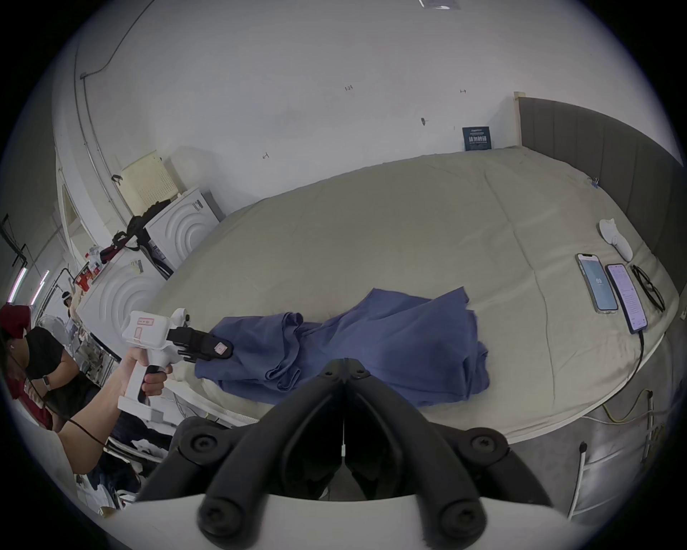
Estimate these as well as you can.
camera distance: pixel (291, 157) less than pixel (231, 412)? Format: JSON
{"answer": false}
camera distance: pixel (298, 396) less than pixel (249, 220)? Format: JSON
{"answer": true}
camera distance: pixel (442, 256) less than pixel (290, 425)? Format: JSON
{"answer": false}
what is distance between pixel (249, 220) and pixel (291, 157)
In inches, please. Format: JSON
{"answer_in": 19.7}
how far pixel (231, 412) from pixel (290, 425)
In inches, please. Format: JSON
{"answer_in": 14.3}
Pixel (297, 111) is how far from the camera (inches)? Format: JSON
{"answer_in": 35.2}
